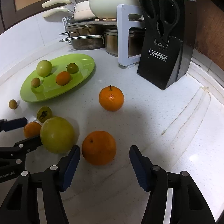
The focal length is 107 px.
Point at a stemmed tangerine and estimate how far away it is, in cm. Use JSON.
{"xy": [111, 98], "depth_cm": 15.7}
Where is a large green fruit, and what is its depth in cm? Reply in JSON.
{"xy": [57, 134], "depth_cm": 11.5}
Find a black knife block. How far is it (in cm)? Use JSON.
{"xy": [163, 60], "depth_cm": 16.0}
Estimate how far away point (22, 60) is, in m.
0.347
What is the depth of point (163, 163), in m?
0.124
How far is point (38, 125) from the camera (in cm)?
14.9
